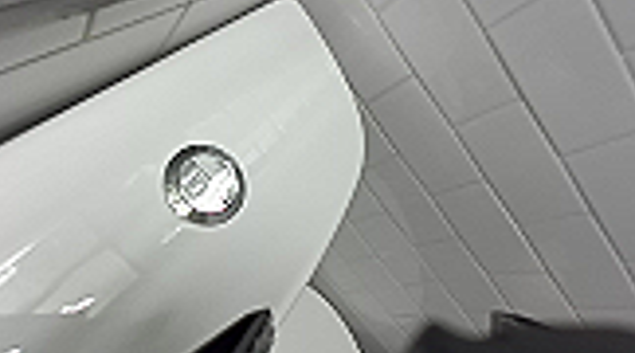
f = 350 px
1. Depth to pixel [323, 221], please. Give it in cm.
29.6 cm.
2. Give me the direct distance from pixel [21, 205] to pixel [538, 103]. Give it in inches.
About 16.0 in.
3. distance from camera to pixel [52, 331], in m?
I'd estimate 0.177 m.
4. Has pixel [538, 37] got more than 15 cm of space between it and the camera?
yes
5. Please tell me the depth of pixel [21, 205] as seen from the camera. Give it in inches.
Looks like 7.4 in.
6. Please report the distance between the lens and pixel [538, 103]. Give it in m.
0.332 m.
